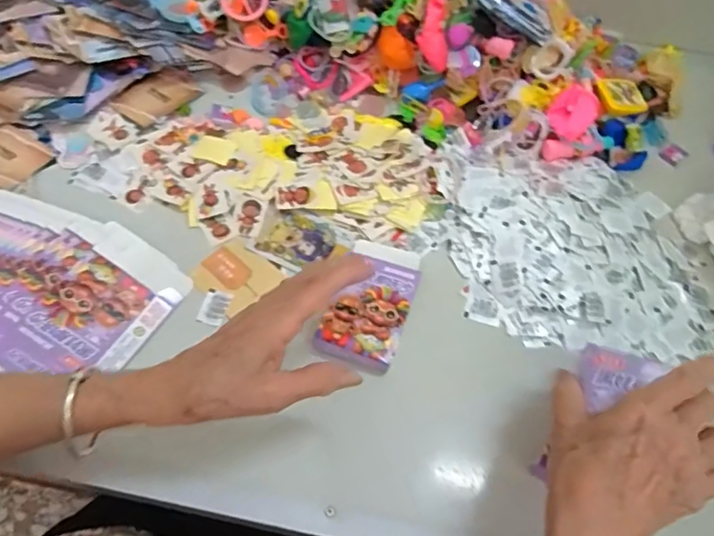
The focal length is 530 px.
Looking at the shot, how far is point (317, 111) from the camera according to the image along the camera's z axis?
58.0cm

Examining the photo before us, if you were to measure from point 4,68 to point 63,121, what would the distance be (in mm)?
93

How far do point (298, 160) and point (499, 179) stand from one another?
0.654ft

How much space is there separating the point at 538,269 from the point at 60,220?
0.41 metres

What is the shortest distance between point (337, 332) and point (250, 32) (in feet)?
1.26

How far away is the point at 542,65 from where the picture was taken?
55.2 centimetres

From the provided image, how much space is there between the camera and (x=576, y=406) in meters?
0.33

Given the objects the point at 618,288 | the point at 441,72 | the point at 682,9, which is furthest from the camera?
the point at 682,9

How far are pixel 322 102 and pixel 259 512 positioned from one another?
420 millimetres

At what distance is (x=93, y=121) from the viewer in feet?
1.80

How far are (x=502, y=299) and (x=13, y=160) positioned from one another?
1.611ft

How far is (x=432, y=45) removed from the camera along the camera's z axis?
1.788ft

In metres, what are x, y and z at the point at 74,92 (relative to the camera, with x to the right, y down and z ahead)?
(-0.292, -0.182, 0.551)

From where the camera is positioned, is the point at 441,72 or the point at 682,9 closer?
the point at 441,72

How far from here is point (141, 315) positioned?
440 mm

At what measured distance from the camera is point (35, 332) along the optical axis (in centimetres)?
40.7

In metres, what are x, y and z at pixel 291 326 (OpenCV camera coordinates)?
(-0.040, 0.036, 0.321)

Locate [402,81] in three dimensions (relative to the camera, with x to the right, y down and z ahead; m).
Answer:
(0.051, -0.207, 0.591)

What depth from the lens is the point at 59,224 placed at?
1.469 feet

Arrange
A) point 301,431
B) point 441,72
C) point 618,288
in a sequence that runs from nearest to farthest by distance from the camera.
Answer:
point 301,431
point 618,288
point 441,72

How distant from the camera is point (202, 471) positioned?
1.267 feet

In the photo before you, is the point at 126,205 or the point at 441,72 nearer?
the point at 126,205

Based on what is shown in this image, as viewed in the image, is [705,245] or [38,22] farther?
[38,22]
